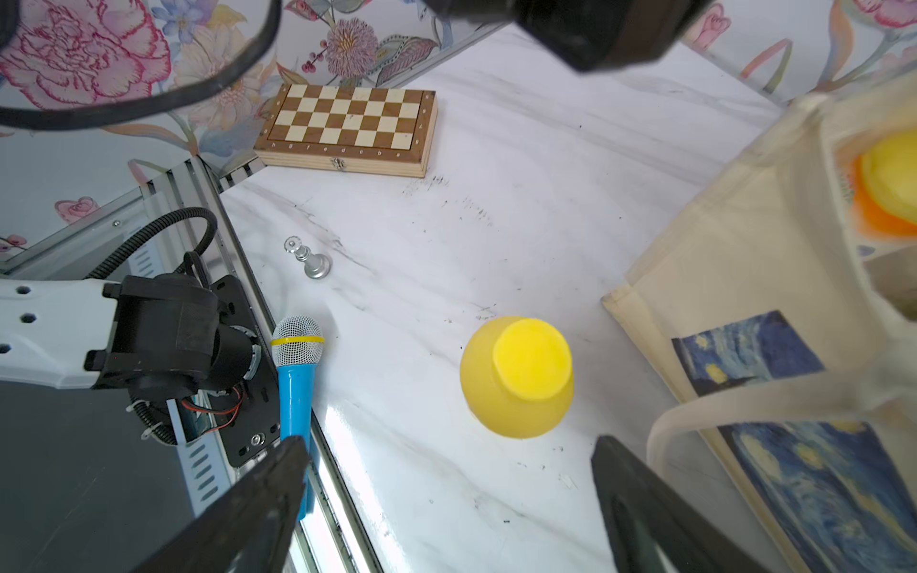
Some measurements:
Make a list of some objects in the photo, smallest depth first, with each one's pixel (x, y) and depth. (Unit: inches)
yellow cup: [516, 373]; 4.5 in
clear chess piece: [316, 266]; 15.1 in

